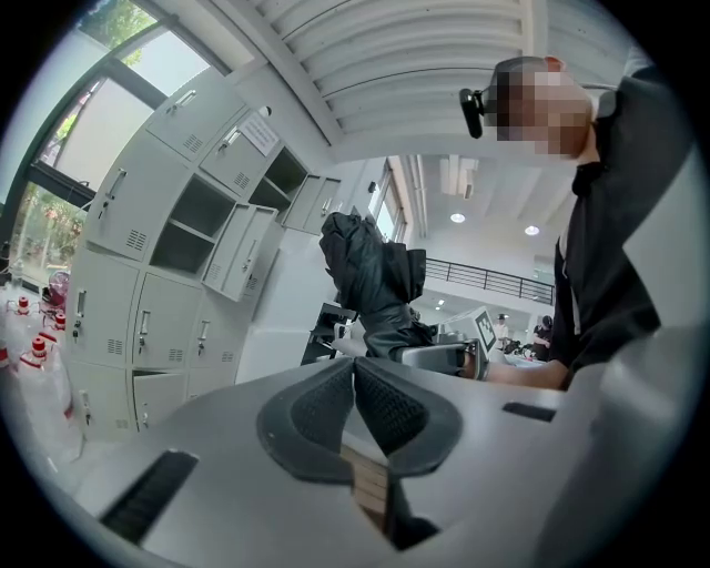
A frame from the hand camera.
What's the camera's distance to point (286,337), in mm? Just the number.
1092
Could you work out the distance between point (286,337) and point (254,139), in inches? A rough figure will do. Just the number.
49
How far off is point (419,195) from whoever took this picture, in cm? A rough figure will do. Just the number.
481
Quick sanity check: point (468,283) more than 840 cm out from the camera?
no
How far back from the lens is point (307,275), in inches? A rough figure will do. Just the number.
46
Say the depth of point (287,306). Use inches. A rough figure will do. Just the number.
42
